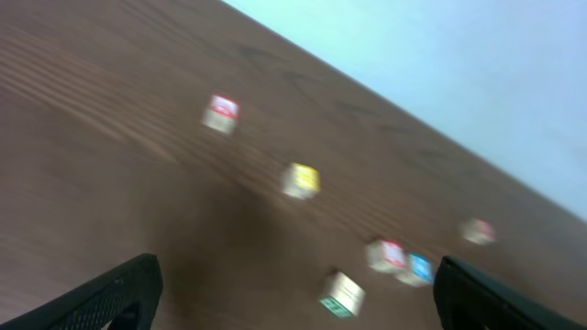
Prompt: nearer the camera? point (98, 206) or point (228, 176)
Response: Point (98, 206).

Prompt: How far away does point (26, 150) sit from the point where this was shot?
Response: About 268 mm.

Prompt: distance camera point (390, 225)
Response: About 450 mm.

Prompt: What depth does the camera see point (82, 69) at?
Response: About 333 mm.

